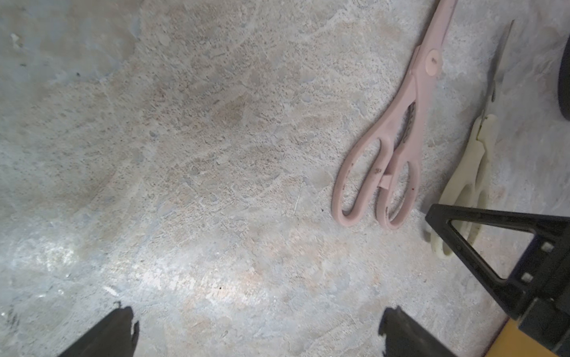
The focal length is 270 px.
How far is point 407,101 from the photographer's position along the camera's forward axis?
194 mm

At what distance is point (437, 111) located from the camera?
222 millimetres

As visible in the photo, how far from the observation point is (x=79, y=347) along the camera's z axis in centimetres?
7.0

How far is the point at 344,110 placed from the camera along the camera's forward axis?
0.178 m

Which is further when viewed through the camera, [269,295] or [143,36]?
[269,295]

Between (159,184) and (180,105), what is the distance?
39 mm

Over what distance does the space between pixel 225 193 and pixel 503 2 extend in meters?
0.270

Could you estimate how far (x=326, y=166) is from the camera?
0.181 m

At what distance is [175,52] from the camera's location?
12.2 cm

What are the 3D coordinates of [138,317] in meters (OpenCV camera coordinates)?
(-0.079, 0.070, 0.140)

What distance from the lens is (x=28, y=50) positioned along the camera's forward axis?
0.096 m

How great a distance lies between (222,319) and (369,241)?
12.0 cm

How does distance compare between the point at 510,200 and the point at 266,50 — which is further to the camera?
the point at 510,200

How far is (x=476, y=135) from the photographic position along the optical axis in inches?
9.43

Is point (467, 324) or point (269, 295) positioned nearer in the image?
point (269, 295)

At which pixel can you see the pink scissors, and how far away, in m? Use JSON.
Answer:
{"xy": [431, 62], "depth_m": 0.194}

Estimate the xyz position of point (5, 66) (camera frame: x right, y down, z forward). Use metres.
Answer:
(-0.110, -0.042, 0.094)

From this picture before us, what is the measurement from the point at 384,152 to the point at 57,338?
0.215 meters
